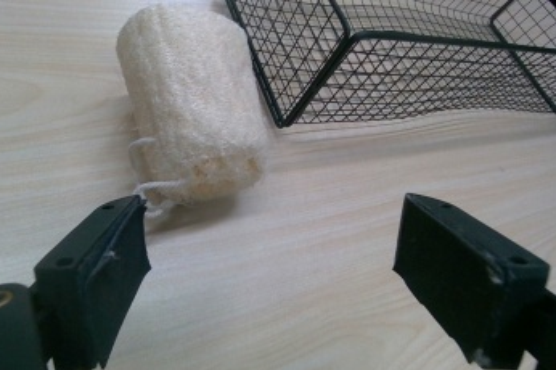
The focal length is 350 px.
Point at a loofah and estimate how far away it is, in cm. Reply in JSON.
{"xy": [195, 103], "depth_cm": 14.1}
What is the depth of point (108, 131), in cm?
18.8
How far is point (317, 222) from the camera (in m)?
0.208
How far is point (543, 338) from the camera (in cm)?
6.4
